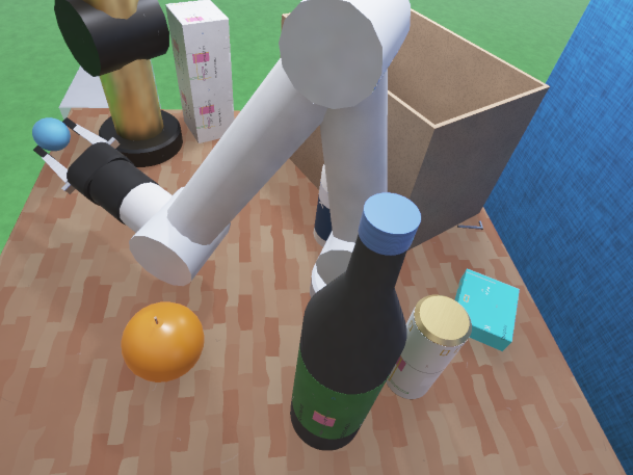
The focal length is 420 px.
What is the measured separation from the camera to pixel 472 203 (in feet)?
2.045

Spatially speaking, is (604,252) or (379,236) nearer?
(379,236)

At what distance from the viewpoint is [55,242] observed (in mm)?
551

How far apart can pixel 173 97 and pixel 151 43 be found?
2.109 meters

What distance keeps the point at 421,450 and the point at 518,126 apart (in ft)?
1.326

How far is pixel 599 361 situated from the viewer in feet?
2.392

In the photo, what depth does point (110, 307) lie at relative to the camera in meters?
0.497

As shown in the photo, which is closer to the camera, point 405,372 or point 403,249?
point 403,249

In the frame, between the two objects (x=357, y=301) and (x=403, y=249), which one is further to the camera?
(x=357, y=301)

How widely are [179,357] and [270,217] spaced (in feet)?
0.878

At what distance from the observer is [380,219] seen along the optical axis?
0.212 m

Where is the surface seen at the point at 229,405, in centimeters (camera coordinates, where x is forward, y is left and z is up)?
(43.6, 9.2, -17.6)

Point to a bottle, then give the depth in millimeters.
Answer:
(353, 330), 263 millimeters

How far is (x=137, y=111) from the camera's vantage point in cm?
61.8

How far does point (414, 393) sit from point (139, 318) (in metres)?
0.293

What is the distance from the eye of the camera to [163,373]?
405mm

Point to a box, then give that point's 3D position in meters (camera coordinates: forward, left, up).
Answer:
(489, 308), at (0.518, -0.214, -0.088)

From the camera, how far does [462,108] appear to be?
61.9 centimetres

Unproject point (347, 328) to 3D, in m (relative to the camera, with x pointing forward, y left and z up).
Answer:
(0.264, -0.020, -0.058)

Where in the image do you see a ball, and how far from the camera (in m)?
[51,134], 0.530 m
